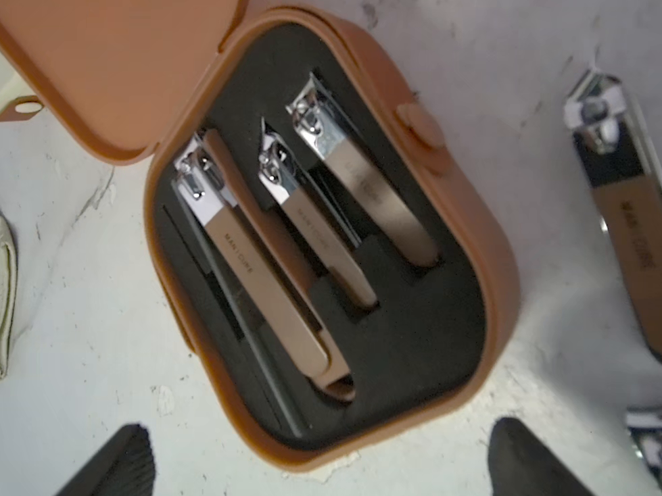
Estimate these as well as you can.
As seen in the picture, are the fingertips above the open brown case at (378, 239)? no
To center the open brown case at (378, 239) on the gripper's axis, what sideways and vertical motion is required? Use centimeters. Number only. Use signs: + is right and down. [1.5, -2.4]
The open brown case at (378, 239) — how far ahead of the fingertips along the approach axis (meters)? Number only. 0.037
